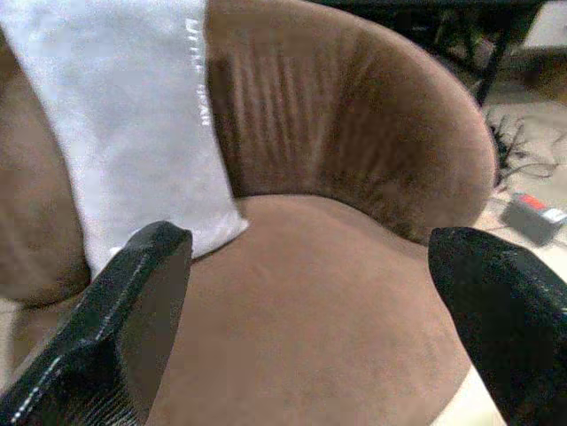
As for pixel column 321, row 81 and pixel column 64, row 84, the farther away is pixel column 321, row 81.
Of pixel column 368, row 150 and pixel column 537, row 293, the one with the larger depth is pixel column 368, row 150.
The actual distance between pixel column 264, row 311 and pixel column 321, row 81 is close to 44 cm.
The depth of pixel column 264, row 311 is 53 cm.
